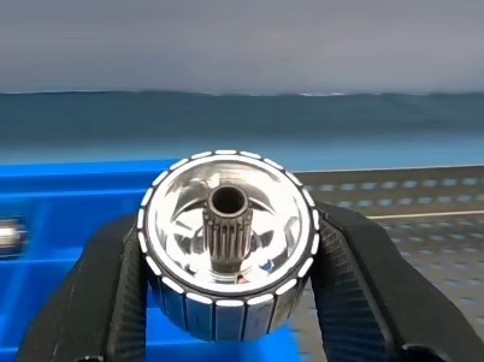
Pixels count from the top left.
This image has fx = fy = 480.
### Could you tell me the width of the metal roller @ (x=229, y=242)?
0.031m

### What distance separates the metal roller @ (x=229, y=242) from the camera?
0.081m

